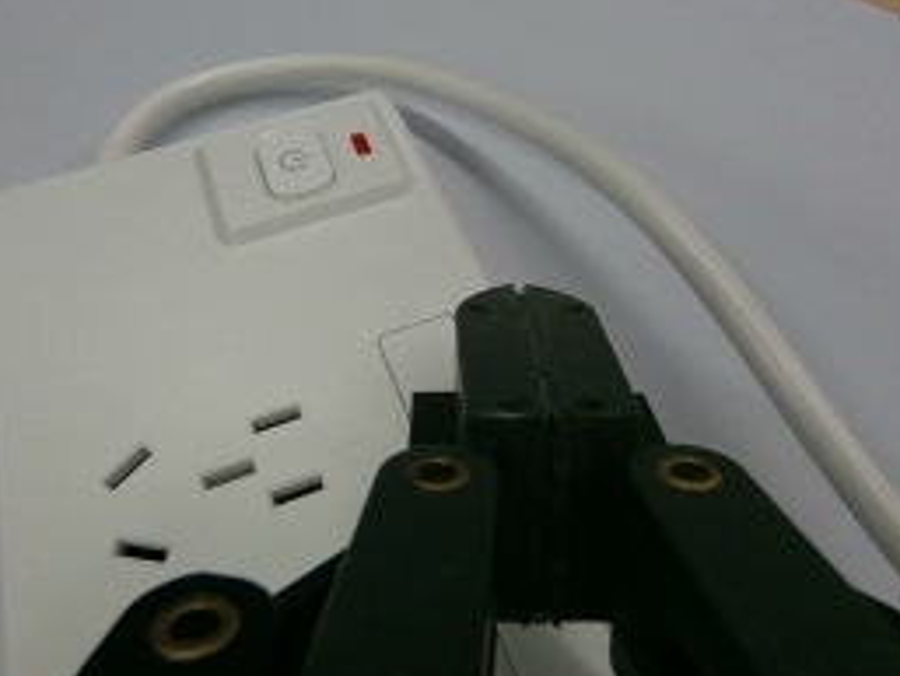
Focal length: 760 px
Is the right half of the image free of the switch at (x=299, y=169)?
yes
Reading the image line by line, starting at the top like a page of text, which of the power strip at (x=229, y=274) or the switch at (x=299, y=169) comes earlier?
the switch
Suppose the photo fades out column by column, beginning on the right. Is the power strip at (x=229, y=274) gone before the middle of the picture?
no
